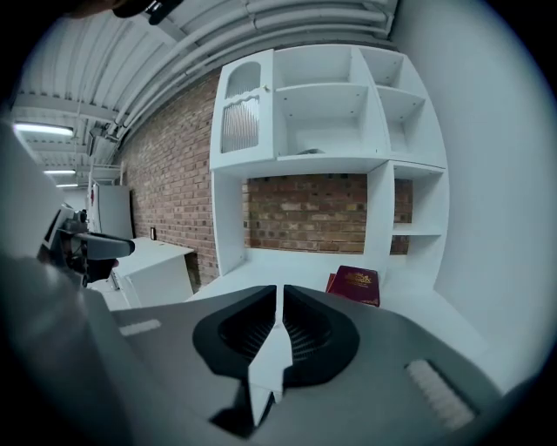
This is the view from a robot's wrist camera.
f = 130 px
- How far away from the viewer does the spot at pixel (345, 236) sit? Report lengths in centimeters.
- 69.5 centimeters
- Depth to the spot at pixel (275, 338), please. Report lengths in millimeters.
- 274 millimeters
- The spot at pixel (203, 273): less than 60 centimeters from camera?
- No
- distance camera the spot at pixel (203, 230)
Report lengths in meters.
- 0.961 meters
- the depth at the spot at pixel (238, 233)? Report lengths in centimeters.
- 73.2 centimeters
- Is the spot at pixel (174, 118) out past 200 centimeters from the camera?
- No
